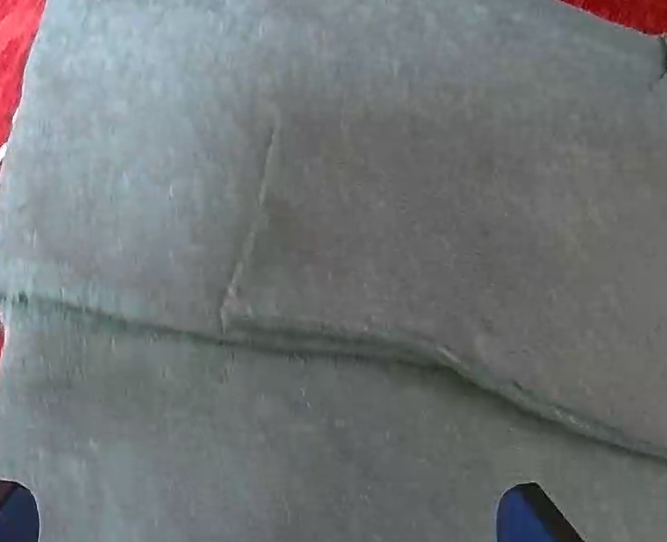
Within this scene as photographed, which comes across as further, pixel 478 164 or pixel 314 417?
pixel 478 164

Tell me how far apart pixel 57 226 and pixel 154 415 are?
0.071 m

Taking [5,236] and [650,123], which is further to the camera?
[650,123]

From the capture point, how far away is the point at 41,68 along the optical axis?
190mm

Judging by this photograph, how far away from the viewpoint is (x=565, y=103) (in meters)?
0.209

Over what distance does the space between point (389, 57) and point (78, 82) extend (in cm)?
11.9

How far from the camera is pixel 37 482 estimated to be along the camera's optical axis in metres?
0.135

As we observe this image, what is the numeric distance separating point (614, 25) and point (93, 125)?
243 millimetres

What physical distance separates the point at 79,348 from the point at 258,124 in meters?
0.095

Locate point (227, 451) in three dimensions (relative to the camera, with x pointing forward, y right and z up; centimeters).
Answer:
(14.6, -2.9, -4.9)

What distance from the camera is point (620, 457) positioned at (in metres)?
0.156

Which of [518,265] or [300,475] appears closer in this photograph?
[300,475]

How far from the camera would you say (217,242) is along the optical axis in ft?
0.557

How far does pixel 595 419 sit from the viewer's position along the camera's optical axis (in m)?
0.159

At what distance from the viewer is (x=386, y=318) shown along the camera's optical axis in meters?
0.166

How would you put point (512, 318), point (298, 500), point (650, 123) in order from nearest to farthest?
point (298, 500), point (512, 318), point (650, 123)

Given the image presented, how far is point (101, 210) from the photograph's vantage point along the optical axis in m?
0.169

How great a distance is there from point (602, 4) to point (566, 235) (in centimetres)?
14.3

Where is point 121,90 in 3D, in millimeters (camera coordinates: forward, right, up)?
(189, -76, 68)

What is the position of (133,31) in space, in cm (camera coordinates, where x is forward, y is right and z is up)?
(20.2, -7.8, 9.9)

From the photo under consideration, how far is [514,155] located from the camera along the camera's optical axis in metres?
0.196

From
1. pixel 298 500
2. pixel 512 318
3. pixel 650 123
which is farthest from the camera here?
pixel 650 123
